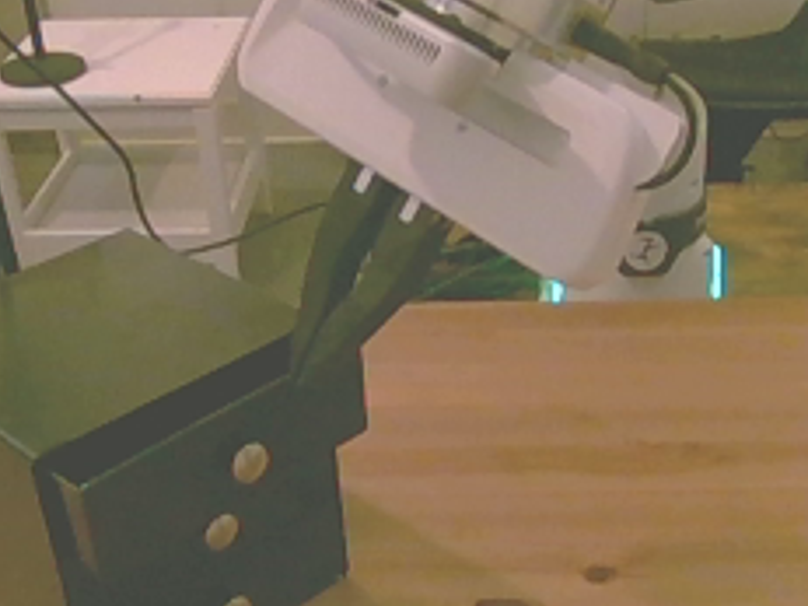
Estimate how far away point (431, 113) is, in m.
0.561
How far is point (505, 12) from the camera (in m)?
0.526
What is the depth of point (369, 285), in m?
0.582
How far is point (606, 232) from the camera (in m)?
0.527
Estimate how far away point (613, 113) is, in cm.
52.3
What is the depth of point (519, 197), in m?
0.541
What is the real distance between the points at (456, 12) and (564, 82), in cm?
5.3
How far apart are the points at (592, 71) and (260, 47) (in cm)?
15.5
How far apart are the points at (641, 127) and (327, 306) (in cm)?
15.9
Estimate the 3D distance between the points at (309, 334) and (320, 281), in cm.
2.3
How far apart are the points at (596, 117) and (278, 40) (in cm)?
15.9
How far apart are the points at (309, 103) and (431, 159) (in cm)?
6.8
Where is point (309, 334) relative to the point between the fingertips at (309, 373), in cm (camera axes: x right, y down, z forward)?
0.1, -1.7, -1.3
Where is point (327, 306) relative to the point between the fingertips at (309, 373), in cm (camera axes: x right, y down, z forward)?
0.9, -2.9, -1.5
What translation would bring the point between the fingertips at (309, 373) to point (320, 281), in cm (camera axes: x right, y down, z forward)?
0.6, -3.9, -1.5
